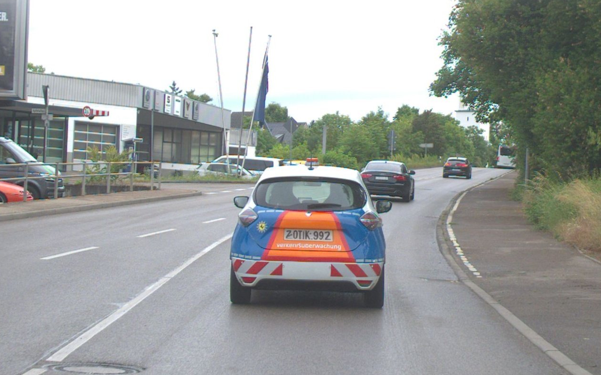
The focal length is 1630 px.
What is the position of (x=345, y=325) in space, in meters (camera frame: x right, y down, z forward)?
(0.44, 1.33, 15.75)

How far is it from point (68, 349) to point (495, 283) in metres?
9.98

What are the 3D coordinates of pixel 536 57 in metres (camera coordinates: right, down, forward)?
(6.49, -3.55, 44.69)

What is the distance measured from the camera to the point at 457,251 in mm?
28781

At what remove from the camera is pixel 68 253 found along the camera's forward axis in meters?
23.6

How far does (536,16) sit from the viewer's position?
45.3m

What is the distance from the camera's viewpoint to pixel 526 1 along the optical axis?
4502 centimetres

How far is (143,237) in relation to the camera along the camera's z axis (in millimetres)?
27690

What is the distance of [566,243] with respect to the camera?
30225mm

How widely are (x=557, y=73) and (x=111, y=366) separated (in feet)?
108

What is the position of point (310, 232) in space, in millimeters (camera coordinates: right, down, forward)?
(101, 466, 16919)

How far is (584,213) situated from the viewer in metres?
34.0

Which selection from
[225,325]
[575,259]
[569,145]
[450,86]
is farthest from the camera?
[450,86]

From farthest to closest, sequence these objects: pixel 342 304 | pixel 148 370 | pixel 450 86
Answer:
pixel 450 86 → pixel 342 304 → pixel 148 370

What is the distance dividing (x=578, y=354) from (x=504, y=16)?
3229 centimetres

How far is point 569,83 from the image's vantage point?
135 feet

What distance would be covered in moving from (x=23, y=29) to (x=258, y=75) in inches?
1410

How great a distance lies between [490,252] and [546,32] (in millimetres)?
17501

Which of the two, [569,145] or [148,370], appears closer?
[148,370]

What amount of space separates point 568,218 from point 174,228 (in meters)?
8.80

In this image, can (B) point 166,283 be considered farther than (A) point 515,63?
No

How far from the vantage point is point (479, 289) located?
2087 centimetres

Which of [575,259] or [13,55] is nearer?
[575,259]
